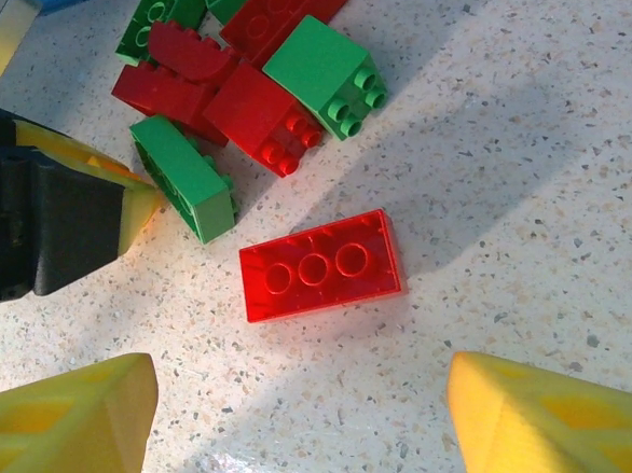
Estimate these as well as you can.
the lone upturned red lego at pixel x=319, y=266 offset left or right of the gripper: Right by 0.008m.
forward gap from fingertips along the tool axis to the lone upturned red lego at pixel x=319, y=266: 0.076m.
